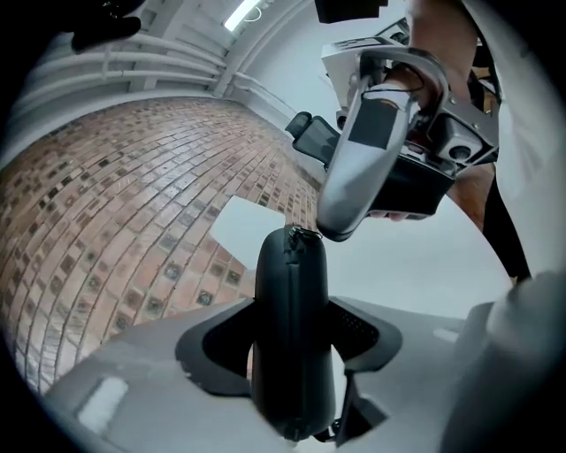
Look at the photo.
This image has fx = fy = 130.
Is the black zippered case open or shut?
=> Shut
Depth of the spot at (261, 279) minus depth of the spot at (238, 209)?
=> -26.0 cm.
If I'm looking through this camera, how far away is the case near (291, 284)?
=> 9.3 cm.
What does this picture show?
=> A fisheye view shows a black zippered case between two dark gripper jaws, with a person's arm and a grey handheld device nearby, and a brick wall behind.
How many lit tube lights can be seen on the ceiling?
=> There is one lit tube light.
